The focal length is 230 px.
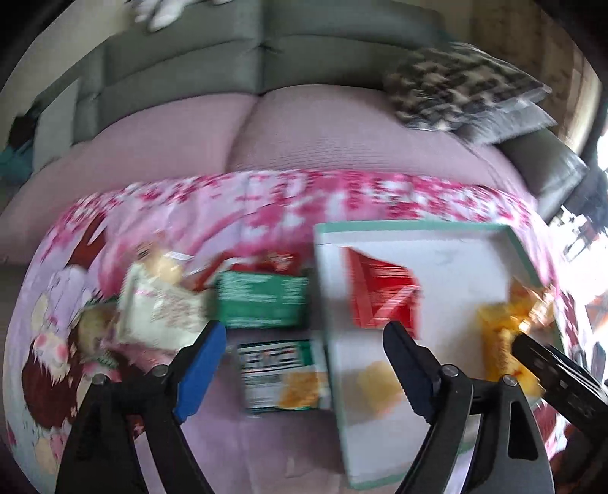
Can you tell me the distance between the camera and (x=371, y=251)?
0.781 feet

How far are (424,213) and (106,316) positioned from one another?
0.395 meters

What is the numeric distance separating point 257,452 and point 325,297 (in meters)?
0.139

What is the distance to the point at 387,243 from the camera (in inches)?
9.63

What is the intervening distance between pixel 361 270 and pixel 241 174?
24.0 centimetres

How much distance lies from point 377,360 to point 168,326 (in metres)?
0.167

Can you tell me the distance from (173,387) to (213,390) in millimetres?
119

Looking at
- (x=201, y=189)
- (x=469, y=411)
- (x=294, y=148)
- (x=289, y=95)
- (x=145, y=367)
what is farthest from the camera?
(x=289, y=95)

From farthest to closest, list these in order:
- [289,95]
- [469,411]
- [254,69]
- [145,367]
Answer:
[254,69] > [289,95] > [145,367] > [469,411]

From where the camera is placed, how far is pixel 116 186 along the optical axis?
1.096 ft

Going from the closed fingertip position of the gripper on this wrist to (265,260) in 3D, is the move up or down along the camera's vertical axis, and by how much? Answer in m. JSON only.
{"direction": "up", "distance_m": 0.036}

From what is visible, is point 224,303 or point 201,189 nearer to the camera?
point 224,303

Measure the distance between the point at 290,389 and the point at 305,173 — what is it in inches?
10.97

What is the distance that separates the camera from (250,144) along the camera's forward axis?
39.8cm

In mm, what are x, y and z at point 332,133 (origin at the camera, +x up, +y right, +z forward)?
(240, 56, 389)

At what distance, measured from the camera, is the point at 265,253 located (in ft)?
0.767

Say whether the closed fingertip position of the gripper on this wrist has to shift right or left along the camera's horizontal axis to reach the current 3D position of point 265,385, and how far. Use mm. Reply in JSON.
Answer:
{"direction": "left", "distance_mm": 26}

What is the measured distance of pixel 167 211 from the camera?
0.881ft

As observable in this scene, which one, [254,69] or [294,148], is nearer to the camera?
[294,148]

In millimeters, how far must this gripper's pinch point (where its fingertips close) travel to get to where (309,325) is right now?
65

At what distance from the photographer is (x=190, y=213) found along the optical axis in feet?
0.876

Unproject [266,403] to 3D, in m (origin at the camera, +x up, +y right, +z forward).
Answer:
(-0.097, -0.025, 0.137)

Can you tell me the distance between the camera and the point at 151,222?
10.07 inches

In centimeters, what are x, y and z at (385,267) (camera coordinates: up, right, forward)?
(-0.5, 6.3, 17.1)

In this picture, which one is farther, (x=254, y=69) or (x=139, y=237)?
(x=254, y=69)

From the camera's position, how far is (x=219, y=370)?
171 millimetres

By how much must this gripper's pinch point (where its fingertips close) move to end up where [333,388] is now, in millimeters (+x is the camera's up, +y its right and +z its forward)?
(-52, 21, 12)
